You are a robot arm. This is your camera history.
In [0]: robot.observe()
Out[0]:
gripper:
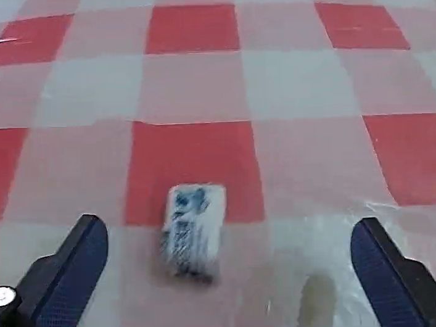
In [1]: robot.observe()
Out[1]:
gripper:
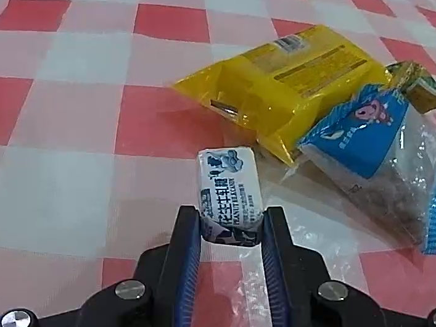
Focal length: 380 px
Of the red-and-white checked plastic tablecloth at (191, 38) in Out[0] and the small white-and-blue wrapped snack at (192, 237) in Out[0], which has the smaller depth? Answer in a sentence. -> The small white-and-blue wrapped snack is the nearer one.
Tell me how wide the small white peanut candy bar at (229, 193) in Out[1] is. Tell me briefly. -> About 20 millimeters, judging by the image.
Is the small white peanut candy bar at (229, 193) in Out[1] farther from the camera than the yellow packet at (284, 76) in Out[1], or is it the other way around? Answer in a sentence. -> The yellow packet is the farther one.
